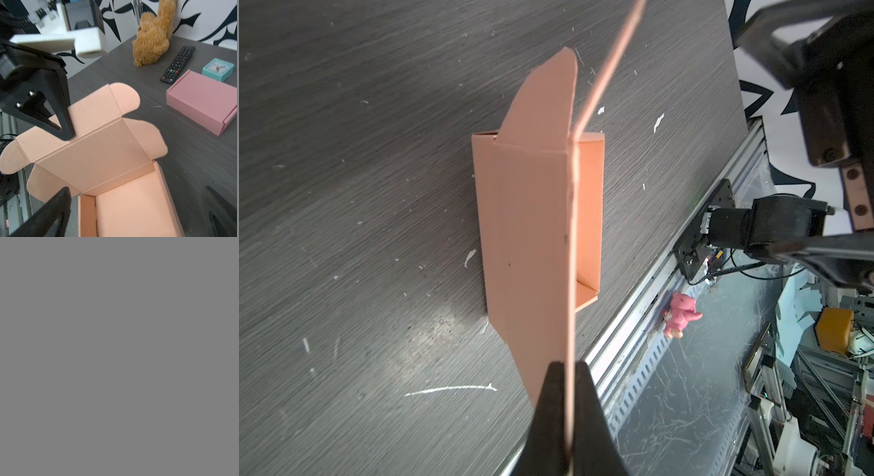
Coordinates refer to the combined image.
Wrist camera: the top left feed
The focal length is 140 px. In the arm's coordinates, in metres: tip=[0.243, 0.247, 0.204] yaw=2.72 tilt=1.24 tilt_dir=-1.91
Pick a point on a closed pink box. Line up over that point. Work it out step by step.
Closed pink box: pixel (204, 100)
Going straight down, the gripper lands at: (160, 226)
Offset right in the image: about 0.129 m
Offset up in the image: about 0.210 m
Image right, in the arm's axes = (cos(yaw), sin(yaw)) = (cos(2.72), sin(2.72)) = (-0.912, 0.409)
Image up, in the arm's axes = (-sin(yaw), cos(yaw)) = (-0.409, -0.912)
Move = offset right * image right + offset up * image up = 0.129 * (-0.912, 0.409) + 0.210 * (-0.409, -0.912) = (-0.204, -0.139) m
Target = tip + move = (0.243, 0.247) + (-0.204, -0.139) = (0.039, 0.108) m
Distance to move = sqrt((-0.204)^2 + (-0.139)^2) = 0.247 m
Lined up already (within 0.02 m)? 0.247 >= 0.02, so no
